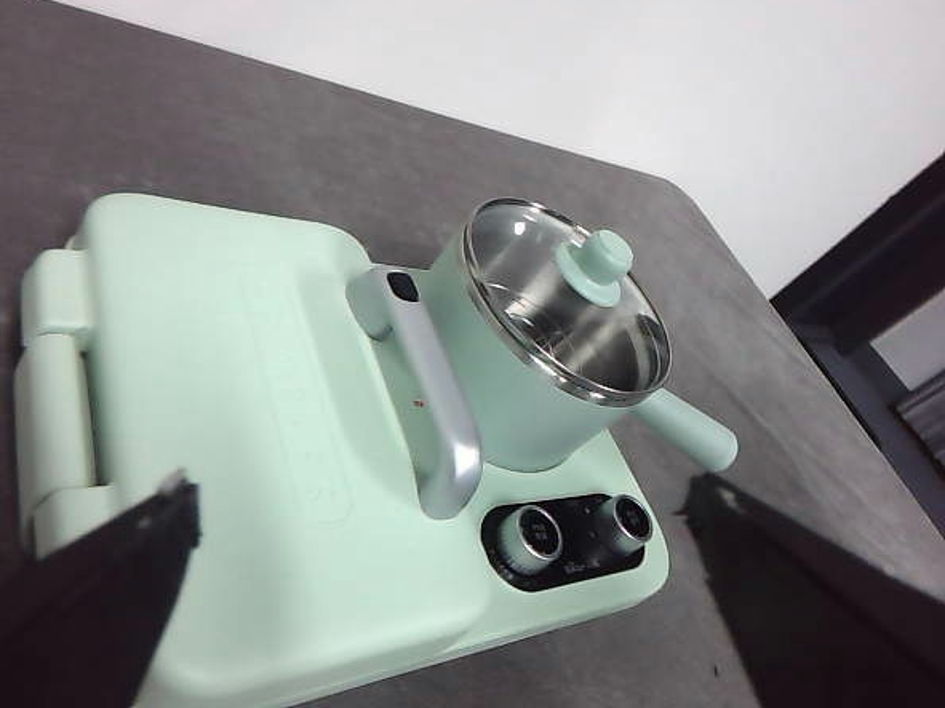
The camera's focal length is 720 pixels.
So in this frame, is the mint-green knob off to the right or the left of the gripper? right
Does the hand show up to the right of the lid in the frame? no
